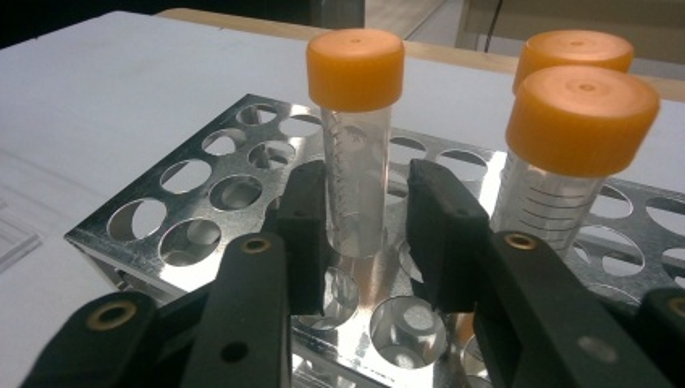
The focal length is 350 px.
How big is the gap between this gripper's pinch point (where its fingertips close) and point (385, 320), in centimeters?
3.4

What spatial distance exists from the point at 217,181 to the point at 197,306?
70mm

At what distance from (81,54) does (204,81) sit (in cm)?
18.2

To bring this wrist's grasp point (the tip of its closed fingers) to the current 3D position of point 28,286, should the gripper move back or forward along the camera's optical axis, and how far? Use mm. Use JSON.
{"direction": "forward", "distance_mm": 69}

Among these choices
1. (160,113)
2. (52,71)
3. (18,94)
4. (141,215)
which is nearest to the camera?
(141,215)

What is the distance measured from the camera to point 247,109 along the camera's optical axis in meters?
0.17

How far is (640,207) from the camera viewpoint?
11.4cm

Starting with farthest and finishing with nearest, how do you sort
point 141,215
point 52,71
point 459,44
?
point 459,44 > point 52,71 > point 141,215

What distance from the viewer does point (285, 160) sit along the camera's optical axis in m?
0.14

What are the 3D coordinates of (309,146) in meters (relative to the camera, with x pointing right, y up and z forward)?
(-0.013, 0.020, 0.142)

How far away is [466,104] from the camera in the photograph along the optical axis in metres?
0.30

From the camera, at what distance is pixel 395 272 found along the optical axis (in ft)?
0.32

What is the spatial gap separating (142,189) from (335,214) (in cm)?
7.8

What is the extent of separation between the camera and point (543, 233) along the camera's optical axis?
0.07 meters

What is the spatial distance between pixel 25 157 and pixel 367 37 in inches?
12.25

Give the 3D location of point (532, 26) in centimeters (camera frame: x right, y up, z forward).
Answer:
(69.6, 61.3, 126.7)

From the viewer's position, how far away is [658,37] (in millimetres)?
1121

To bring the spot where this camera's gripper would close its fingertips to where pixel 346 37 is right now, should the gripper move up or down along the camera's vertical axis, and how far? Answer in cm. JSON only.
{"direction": "up", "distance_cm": 3.9}

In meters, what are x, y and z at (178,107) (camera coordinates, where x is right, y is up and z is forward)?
(-0.146, 0.078, 0.313)

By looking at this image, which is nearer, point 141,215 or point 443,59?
point 141,215

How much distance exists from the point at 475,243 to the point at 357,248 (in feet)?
0.11

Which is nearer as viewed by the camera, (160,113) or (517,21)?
(160,113)

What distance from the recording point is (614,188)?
121mm

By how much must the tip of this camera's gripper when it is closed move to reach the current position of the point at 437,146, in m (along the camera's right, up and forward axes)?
(0.029, 0.028, 0.027)

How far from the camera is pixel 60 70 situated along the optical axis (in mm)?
374

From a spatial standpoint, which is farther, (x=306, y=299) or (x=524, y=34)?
(x=524, y=34)
